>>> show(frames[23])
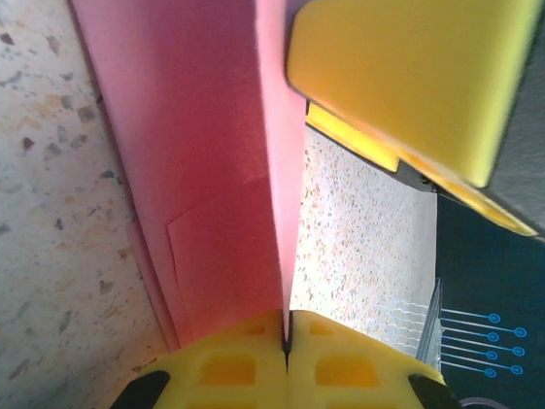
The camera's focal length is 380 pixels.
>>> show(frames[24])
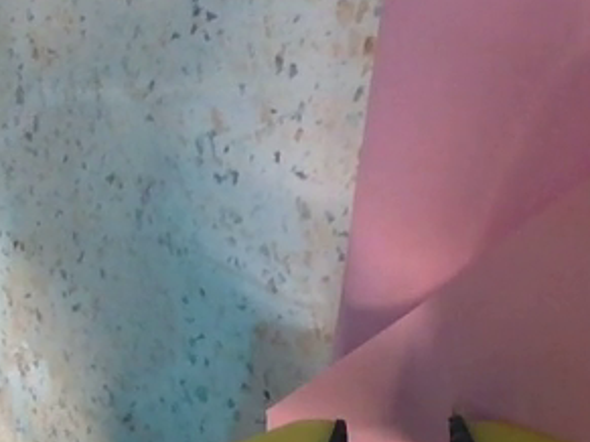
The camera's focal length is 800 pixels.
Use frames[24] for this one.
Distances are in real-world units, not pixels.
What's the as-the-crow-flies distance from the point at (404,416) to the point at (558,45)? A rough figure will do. 53 mm
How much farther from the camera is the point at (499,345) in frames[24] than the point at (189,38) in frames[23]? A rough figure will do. 29 mm
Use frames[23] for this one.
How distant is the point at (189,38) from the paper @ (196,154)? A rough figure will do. 21 mm
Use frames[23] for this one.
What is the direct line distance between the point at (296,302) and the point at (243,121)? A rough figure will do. 98 mm
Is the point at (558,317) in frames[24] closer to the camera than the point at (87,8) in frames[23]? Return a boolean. false
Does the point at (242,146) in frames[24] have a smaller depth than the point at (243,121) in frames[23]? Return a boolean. false
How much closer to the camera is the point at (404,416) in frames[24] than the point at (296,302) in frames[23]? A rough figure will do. 45 mm
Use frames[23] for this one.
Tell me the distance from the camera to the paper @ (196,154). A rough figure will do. 73 mm
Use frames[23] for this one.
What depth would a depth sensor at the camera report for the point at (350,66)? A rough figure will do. 63 mm
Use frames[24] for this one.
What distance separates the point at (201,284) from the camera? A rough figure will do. 148 mm
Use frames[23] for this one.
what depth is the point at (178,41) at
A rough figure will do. 64 mm
